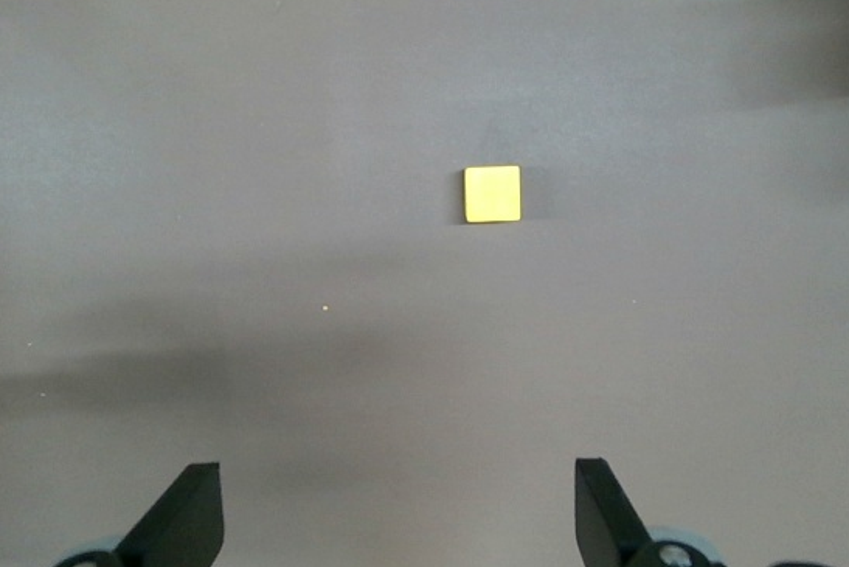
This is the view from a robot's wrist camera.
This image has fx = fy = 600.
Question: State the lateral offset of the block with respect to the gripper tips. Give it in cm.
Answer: right: 6.5

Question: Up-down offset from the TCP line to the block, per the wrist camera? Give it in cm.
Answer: up: 6.8

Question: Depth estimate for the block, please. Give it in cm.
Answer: 55.6

